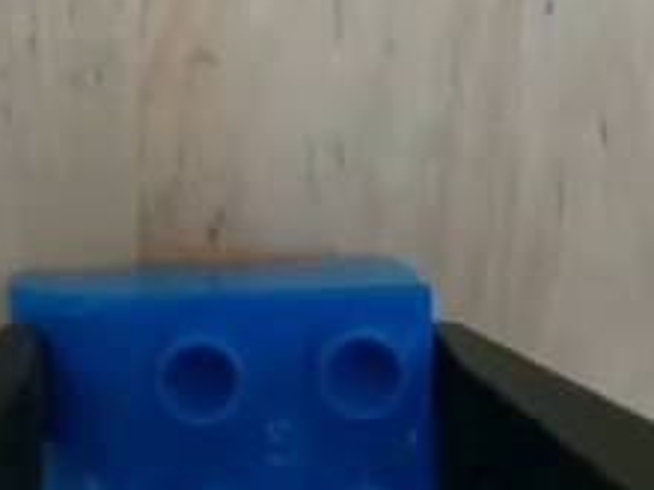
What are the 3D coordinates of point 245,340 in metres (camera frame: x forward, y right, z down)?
(0.097, -0.009, 0.009)

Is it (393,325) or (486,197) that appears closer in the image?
(393,325)

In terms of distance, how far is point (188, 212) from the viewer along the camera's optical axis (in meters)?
0.12

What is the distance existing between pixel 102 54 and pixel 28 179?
1.8 cm

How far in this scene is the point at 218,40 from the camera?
114 mm

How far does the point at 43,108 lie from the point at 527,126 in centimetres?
5.9

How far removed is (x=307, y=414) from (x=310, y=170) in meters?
0.03

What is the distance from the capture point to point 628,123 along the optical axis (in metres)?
0.13

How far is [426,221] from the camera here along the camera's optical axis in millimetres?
123

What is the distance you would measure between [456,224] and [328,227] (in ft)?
0.05

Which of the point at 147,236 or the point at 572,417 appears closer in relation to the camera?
the point at 572,417

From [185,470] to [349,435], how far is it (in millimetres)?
17

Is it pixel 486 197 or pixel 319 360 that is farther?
pixel 486 197

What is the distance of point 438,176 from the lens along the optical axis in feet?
0.40

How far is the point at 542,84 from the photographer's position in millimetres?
123

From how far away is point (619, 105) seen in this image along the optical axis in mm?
126

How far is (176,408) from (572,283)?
0.184ft

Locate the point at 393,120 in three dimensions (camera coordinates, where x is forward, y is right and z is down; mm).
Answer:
(120, 8, -15)

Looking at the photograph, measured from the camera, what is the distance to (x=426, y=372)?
100 mm

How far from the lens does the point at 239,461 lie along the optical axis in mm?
98

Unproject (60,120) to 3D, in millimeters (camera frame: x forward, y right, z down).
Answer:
(111, -32, -15)
